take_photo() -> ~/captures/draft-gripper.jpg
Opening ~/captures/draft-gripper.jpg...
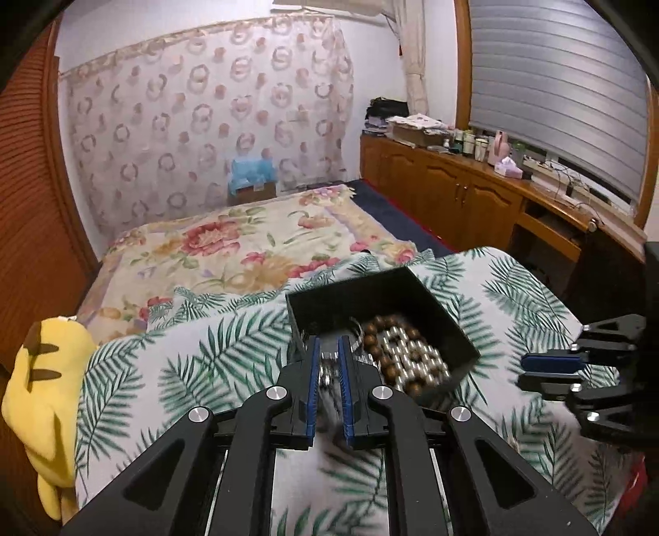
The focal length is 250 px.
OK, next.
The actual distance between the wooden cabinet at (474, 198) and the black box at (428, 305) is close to 1306 millimeters.
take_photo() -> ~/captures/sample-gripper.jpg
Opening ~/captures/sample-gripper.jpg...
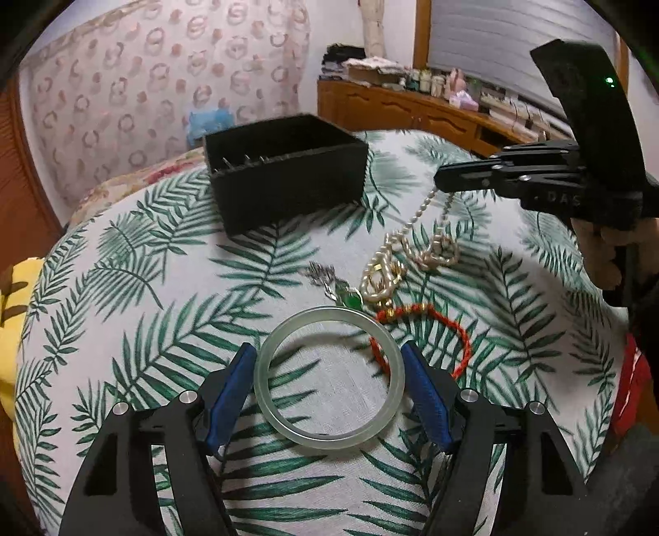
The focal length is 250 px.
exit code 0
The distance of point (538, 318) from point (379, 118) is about 1721 millimeters.
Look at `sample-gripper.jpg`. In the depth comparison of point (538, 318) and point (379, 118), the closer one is point (538, 318).
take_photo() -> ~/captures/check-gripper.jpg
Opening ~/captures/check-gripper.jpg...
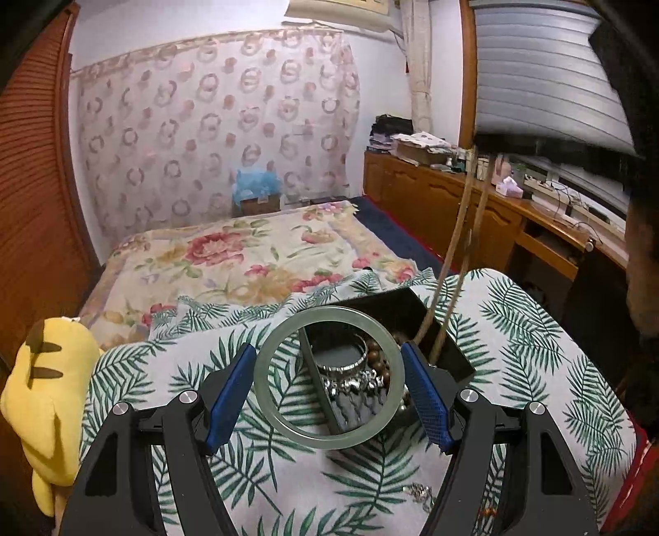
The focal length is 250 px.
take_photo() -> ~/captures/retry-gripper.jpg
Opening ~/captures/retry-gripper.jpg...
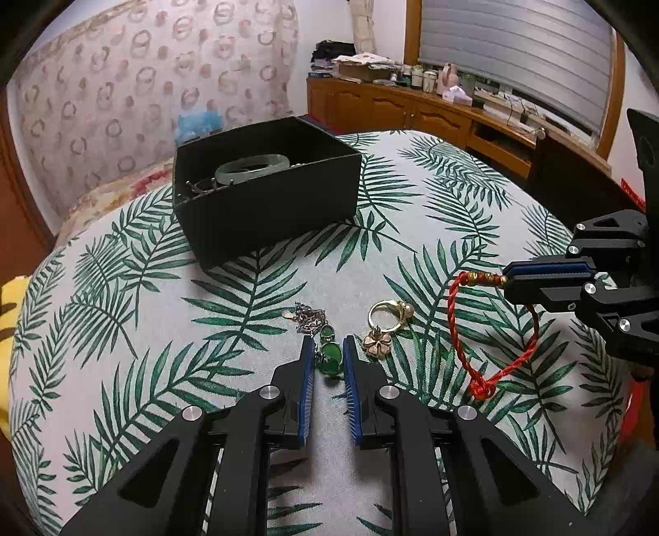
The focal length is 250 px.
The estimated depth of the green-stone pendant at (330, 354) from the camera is 124 millimeters.
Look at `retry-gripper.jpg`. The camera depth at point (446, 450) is 62 millimeters.
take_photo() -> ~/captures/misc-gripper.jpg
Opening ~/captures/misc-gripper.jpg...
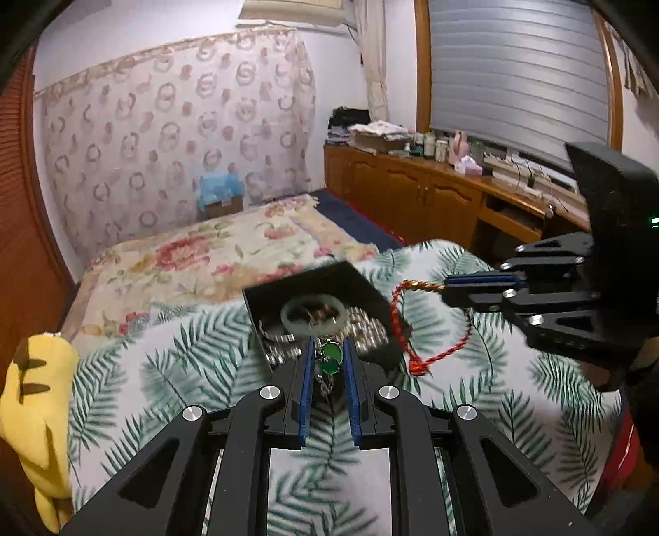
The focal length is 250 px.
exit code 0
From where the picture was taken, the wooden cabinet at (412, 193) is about 1477 millimeters away.
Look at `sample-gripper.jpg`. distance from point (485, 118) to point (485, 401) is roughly 1456 millimeters
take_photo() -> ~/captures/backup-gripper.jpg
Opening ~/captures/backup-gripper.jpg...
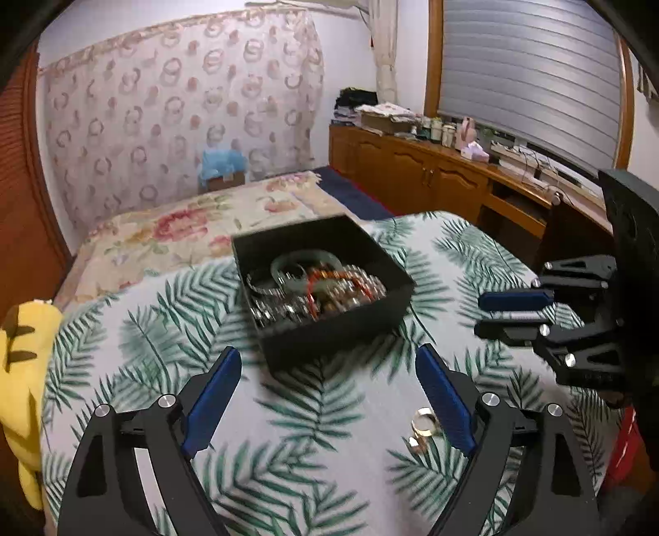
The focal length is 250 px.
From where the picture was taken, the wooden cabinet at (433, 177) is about 1314 millimeters away.
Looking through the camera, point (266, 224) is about 954 millimeters away.
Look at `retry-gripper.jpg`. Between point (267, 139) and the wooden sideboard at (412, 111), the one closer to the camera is point (267, 139).
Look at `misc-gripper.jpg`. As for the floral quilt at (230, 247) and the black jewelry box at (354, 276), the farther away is the floral quilt.
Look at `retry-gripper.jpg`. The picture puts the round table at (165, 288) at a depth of 153 millimeters.
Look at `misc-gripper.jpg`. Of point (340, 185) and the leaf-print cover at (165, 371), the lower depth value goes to the leaf-print cover at (165, 371).
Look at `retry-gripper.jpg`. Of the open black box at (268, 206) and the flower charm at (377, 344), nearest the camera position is the flower charm.
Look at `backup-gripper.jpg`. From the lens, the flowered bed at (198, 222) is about 962 millimeters away.
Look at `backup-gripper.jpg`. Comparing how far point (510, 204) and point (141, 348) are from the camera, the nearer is point (141, 348).
